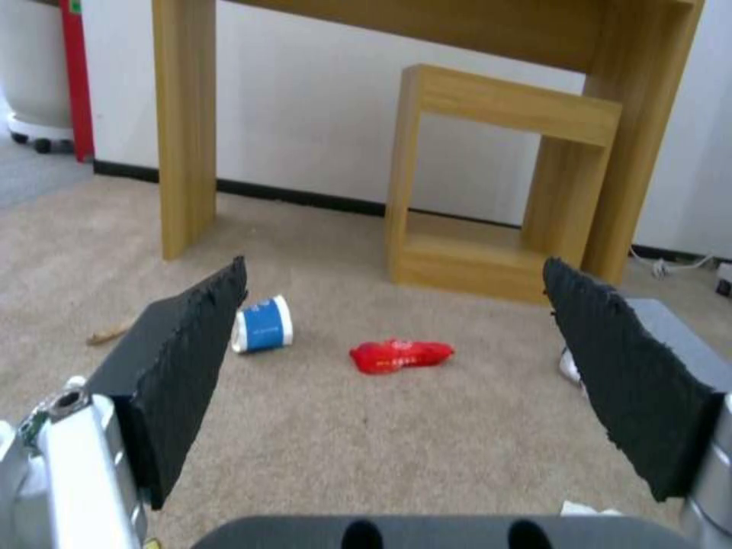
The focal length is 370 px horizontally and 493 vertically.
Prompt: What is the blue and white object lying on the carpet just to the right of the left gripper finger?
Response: A paper cup

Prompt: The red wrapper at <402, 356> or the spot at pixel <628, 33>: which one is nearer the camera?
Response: The red wrapper at <402, 356>.

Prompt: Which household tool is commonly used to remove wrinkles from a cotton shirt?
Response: A clothes iron

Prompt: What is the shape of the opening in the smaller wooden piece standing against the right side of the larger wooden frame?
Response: Roughly square

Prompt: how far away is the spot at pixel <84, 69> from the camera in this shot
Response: 150.6 cm.

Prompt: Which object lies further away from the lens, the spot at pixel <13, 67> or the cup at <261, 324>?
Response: The spot at pixel <13, 67>.

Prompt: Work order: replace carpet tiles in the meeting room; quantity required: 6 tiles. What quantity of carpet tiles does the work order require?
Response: 6 tiles

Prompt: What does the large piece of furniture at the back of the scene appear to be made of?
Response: It appears to be made of wood or a wood-effect board.

